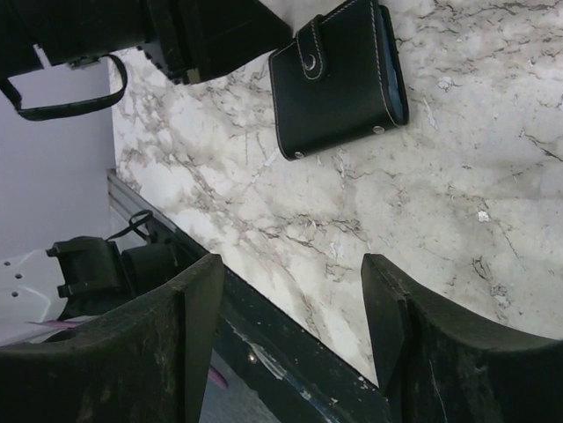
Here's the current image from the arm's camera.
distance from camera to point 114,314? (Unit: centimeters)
9.0 centimeters

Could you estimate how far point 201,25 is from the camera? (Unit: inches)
9.1 inches

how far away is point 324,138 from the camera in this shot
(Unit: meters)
0.252 meters

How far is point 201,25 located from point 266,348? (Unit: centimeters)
30.0 centimeters

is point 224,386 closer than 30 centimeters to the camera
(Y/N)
N

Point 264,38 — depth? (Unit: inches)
10.4 inches

